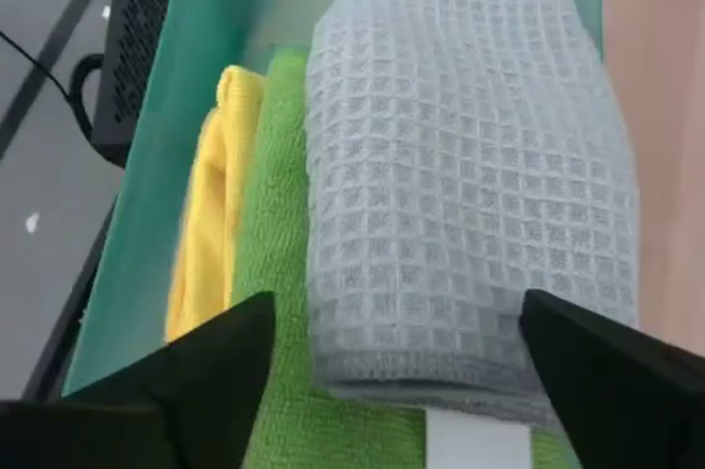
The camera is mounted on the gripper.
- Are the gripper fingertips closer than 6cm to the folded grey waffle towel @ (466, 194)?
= yes
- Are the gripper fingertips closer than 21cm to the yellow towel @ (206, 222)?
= yes
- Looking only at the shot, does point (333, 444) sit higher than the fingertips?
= no
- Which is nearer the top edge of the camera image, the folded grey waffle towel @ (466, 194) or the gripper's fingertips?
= the folded grey waffle towel @ (466, 194)
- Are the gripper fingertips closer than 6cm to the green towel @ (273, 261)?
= yes
